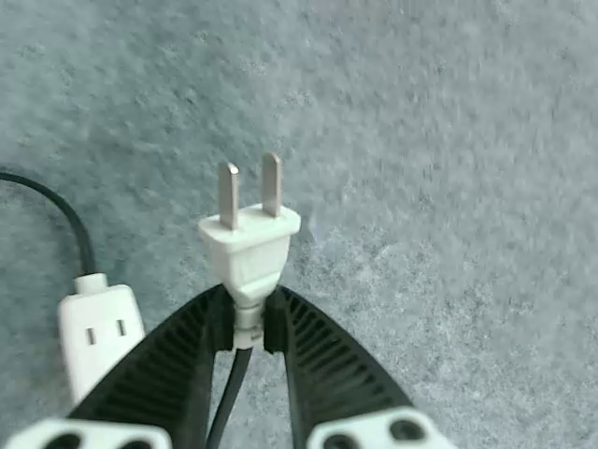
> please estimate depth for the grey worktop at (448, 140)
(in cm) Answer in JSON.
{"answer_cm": 28.9}
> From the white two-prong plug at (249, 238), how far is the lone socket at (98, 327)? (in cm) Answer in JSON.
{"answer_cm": 10.5}
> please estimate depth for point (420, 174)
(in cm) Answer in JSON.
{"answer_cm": 28.0}
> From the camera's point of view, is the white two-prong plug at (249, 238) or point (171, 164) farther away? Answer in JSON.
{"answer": "point (171, 164)"}
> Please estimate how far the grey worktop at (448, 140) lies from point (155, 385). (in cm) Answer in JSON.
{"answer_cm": 25.7}
